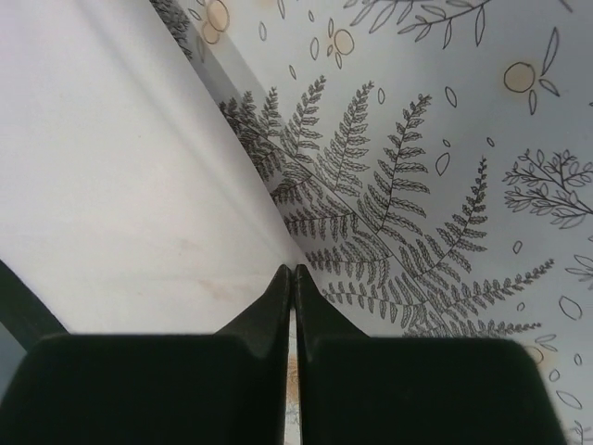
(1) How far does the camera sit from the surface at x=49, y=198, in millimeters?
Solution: 217 mm
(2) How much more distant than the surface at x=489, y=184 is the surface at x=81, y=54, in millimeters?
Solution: 43 mm
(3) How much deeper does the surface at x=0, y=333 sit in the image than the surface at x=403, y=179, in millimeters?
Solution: 305 mm
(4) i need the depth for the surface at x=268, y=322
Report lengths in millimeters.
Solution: 87 mm
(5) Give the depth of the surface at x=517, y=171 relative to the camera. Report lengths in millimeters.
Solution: 117 mm
